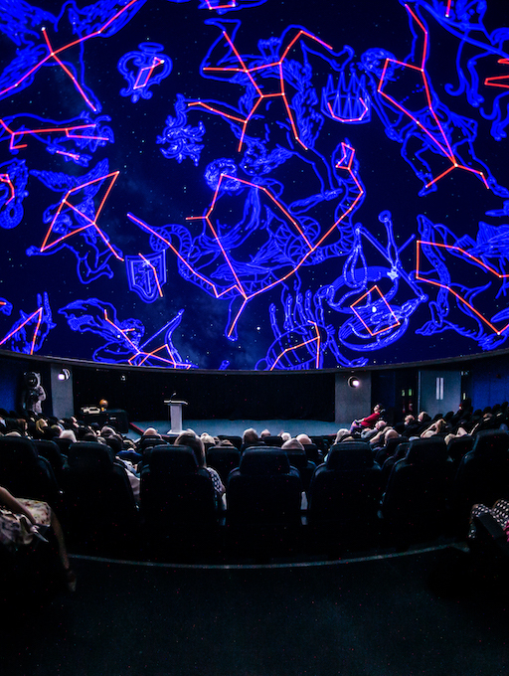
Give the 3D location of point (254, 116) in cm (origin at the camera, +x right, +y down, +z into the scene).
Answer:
(1, -626, 1039)

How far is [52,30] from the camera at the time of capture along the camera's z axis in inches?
314

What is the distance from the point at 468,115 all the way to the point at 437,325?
210 inches

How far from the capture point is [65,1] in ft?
24.3

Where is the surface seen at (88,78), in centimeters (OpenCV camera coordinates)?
(-415, -652, 920)

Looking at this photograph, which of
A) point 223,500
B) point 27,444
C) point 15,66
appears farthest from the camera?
point 15,66

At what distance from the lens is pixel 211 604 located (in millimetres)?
2252

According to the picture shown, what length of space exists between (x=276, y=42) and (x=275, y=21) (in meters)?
0.42

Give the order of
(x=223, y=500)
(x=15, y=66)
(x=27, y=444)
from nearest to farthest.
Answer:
1. (x=27, y=444)
2. (x=223, y=500)
3. (x=15, y=66)

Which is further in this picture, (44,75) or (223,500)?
(44,75)

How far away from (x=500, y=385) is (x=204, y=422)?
10.4m

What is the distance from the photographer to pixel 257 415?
52.2ft

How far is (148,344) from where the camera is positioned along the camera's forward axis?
456 inches

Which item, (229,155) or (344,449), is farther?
(229,155)

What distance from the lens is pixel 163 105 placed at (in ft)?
33.0

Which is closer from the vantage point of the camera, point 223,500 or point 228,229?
point 223,500

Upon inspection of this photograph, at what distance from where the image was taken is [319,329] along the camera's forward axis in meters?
11.7

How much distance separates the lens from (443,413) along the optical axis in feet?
42.5

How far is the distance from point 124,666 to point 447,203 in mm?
11500

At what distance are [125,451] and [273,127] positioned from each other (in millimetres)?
9503

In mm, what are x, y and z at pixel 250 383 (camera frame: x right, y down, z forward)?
(-194, 1963, 15930)

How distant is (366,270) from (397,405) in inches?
201

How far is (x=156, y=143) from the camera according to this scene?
10.7 m
